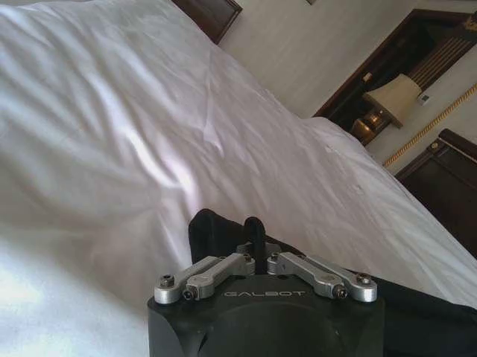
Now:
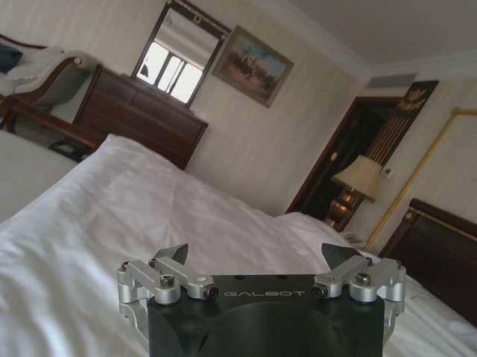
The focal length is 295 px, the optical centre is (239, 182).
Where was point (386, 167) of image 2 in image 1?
[425, 93]
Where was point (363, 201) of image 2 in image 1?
[389, 125]
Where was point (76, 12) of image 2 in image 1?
out of view
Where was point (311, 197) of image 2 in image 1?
[332, 117]
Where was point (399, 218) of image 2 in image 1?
[423, 146]
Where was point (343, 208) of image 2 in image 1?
[367, 129]
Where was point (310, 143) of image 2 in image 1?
[346, 56]
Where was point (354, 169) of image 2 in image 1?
[391, 88]
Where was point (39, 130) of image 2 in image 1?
out of view
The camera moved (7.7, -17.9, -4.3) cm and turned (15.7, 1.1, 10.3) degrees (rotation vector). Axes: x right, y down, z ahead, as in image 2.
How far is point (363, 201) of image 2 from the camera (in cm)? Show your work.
In image 1: (389, 125)
Lens distortion: small
Without the rotation = (389, 125) rotated by (-15.7, -1.1, -10.3) degrees = (373, 182)
Shift in y = 182 - 201 = -19 px
Pixels from centre = 182 - 182 = 0 px
Depth = (focal length × move down - pixels from centre × move ahead) / shift = (295 × (-17.9) - 0 × (-4.3)) / (-19) = (-5280.5 - 0) / (-19) = -5280.5 / (-19) = 277.9 cm
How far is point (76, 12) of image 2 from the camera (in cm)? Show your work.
In image 1: out of view, so can't triangulate
Depth by eye ≈ 289.5 cm
